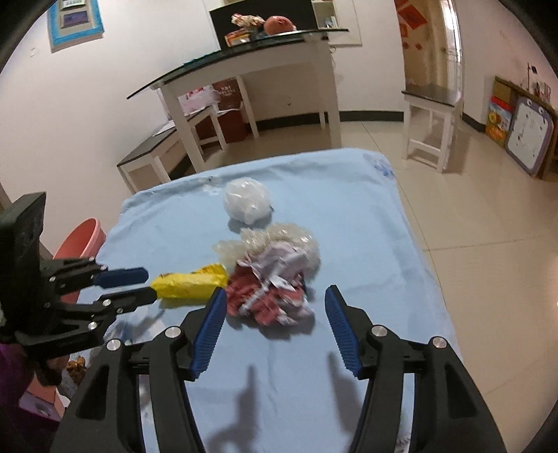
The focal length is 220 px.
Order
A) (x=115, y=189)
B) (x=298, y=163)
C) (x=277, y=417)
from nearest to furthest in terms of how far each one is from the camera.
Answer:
(x=277, y=417), (x=298, y=163), (x=115, y=189)

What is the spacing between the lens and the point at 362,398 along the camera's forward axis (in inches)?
4.64

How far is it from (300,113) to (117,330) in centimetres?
196.9

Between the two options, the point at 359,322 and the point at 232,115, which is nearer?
the point at 359,322

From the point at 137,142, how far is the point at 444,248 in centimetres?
177.5

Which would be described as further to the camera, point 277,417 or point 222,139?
point 222,139

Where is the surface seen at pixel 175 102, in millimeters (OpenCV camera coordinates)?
(-405, -532, 663)

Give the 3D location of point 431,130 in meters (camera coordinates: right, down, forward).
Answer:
(1.384, -0.955, 1.387)

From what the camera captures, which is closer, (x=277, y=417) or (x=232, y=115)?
(x=277, y=417)

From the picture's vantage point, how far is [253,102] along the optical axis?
163.8 cm

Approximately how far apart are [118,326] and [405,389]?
319 millimetres

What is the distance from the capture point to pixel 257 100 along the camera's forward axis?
1623mm

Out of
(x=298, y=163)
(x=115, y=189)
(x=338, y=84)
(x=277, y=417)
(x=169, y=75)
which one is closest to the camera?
(x=277, y=417)

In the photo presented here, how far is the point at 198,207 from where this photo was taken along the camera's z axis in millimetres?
334

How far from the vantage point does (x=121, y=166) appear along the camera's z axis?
3.100 feet

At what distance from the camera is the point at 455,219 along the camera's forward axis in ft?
2.461

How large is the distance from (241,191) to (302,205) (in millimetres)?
82

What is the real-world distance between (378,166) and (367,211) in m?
0.110

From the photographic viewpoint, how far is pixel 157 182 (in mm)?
1312

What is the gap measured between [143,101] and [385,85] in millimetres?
1942

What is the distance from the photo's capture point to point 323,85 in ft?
1.929

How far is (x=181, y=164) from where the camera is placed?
158.6 centimetres

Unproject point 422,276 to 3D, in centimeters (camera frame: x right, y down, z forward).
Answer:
(13.2, 3.6, 16.1)
